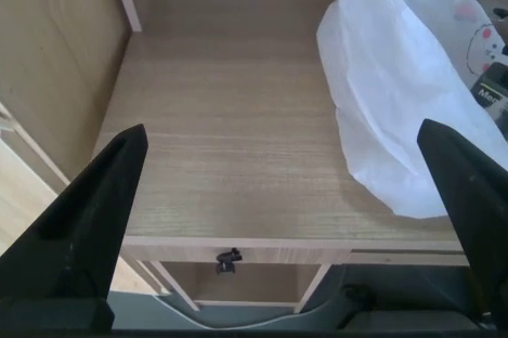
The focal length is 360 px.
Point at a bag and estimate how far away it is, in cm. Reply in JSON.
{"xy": [411, 43], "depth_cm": 34.0}
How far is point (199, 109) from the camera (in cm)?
46.3
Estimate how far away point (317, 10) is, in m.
0.58
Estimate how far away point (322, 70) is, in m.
0.50
